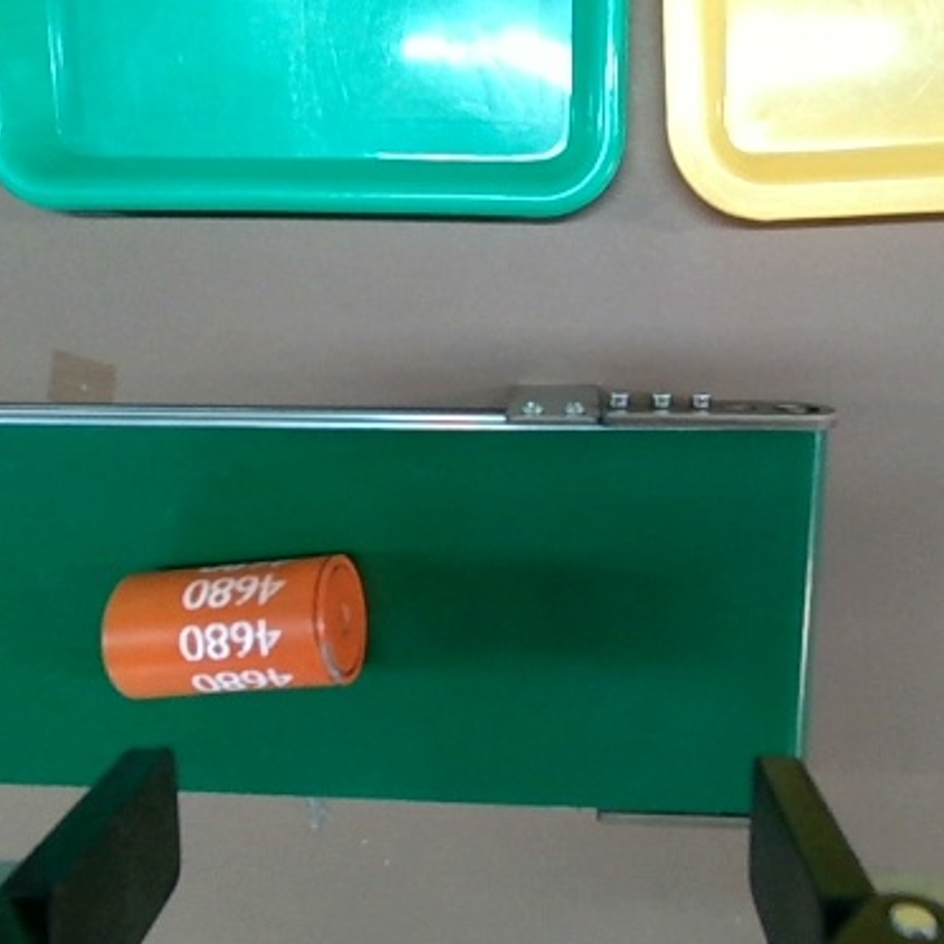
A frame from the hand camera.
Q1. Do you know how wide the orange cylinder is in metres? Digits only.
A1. 0.043

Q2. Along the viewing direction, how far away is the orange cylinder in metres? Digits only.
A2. 0.328

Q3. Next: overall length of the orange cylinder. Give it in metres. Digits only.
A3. 0.091

